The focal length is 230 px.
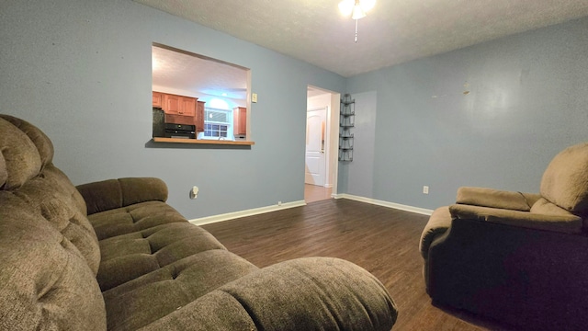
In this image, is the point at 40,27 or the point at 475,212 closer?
the point at 475,212

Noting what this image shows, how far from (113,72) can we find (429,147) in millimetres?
4016

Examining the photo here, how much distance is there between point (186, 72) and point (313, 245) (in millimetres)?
4171

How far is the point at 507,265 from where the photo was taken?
1192mm

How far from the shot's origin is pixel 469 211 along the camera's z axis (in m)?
1.25

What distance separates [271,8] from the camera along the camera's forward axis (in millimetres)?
2361

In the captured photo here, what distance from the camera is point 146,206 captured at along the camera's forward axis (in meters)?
1.68

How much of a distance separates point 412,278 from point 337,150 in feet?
9.96

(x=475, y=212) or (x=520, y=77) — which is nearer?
(x=475, y=212)

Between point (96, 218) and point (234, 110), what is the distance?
635cm

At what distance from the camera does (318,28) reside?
2723mm

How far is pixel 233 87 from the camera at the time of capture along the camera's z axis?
5805 mm

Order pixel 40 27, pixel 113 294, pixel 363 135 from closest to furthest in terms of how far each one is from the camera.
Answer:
pixel 113 294 < pixel 40 27 < pixel 363 135

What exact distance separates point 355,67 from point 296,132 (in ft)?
5.04

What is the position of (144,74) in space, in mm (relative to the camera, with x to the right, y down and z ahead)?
(-1525, -924, 2395)

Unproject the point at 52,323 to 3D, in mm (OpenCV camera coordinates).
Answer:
(-343, 224, 333)

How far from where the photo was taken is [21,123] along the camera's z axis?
1.33 metres

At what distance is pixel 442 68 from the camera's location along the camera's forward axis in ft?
11.0

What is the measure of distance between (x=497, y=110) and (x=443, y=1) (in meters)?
1.63

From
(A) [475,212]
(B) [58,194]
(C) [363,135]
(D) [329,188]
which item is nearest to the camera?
(B) [58,194]

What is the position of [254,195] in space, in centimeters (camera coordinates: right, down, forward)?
(-56, 42, 329)

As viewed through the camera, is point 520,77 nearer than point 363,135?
Yes

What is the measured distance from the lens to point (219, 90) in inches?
242
